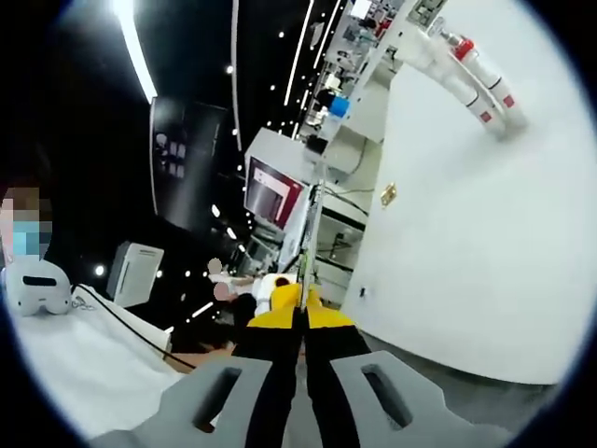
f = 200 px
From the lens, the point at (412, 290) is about 10.4 inches away.
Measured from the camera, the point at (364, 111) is 95.1 inches away.
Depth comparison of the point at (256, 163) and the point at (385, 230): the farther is the point at (256, 163).
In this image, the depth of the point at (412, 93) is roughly 20.3 inches.
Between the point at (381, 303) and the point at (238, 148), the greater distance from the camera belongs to the point at (238, 148).
